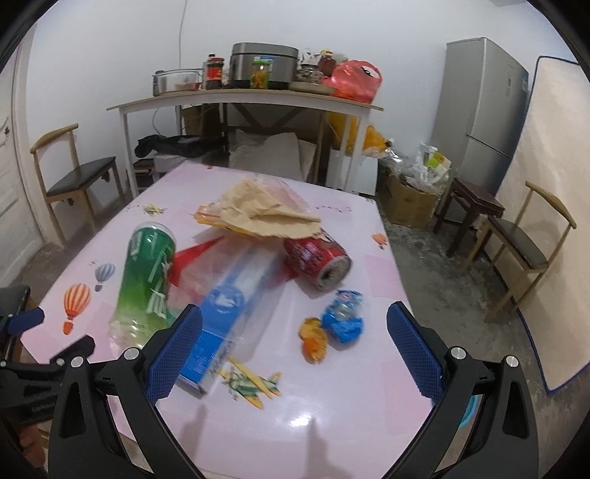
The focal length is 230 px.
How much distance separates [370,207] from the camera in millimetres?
549

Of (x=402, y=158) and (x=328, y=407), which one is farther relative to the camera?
(x=402, y=158)

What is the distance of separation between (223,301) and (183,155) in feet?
3.292

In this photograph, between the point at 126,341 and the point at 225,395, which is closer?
the point at 126,341

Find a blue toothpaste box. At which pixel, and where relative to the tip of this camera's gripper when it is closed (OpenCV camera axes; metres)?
[213,332], offset (-0.081, 0.054, 0.080)

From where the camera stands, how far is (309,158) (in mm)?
1356

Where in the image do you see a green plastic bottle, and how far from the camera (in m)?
[148,272], 0.221 m

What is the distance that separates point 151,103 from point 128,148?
1.022 ft

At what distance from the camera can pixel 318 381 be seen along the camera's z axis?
0.700ft

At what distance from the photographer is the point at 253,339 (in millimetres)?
248

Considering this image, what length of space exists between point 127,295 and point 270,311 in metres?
0.176

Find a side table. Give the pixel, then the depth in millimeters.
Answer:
[243,100], 697 millimeters

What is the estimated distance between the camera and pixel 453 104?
4.176 ft

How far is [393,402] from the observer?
7.50 inches

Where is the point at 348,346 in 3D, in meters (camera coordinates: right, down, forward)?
(0.069, 0.126, 0.251)

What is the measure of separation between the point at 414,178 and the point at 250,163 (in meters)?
1.069

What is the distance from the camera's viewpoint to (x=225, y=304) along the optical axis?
0.239 metres

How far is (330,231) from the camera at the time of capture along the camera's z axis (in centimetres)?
44.3

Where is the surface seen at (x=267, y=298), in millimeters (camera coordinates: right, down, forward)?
(-33, 74, 300)

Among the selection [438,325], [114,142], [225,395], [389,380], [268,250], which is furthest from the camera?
[114,142]

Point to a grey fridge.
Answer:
[479, 121]

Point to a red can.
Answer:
(319, 261)

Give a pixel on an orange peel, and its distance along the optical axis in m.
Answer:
(313, 339), 0.243 m
